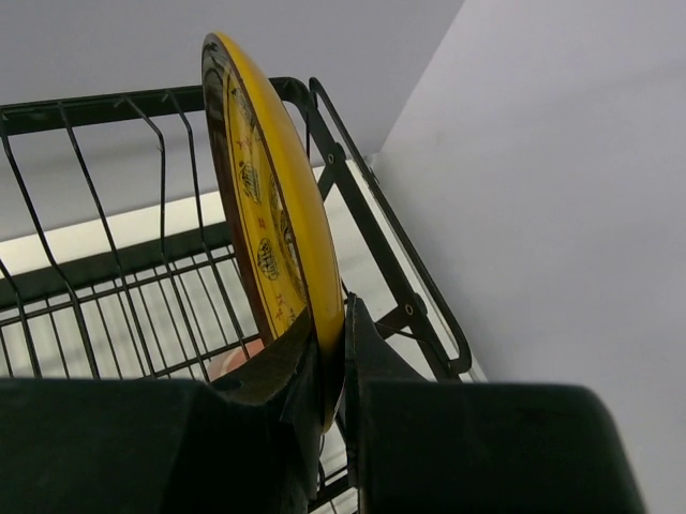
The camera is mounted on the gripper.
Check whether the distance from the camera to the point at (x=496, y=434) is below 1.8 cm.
No.
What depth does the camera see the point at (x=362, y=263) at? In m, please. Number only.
0.490
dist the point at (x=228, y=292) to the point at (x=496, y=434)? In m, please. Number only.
0.411
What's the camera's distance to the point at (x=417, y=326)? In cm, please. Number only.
20.8
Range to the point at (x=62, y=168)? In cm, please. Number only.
34.4
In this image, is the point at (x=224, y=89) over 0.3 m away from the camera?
No.
